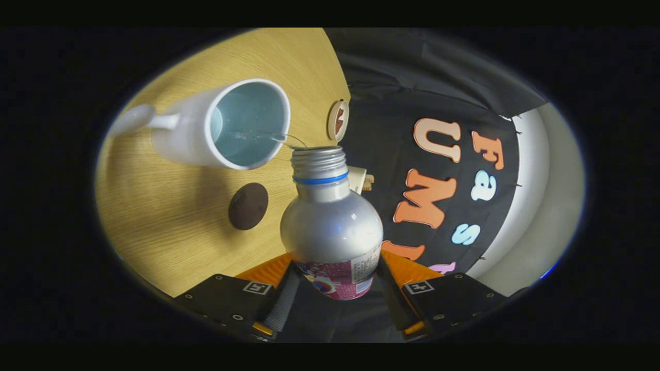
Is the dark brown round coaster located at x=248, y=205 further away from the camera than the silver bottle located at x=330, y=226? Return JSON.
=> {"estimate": true}
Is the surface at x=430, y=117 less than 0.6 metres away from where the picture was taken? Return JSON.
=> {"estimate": false}
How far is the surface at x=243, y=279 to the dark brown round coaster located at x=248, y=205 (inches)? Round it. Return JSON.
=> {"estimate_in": 9}
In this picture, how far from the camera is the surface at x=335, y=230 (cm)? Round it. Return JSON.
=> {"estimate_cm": 9}
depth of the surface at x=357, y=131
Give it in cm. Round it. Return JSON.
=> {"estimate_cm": 87}
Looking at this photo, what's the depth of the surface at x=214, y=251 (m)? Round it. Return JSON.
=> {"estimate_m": 0.19}
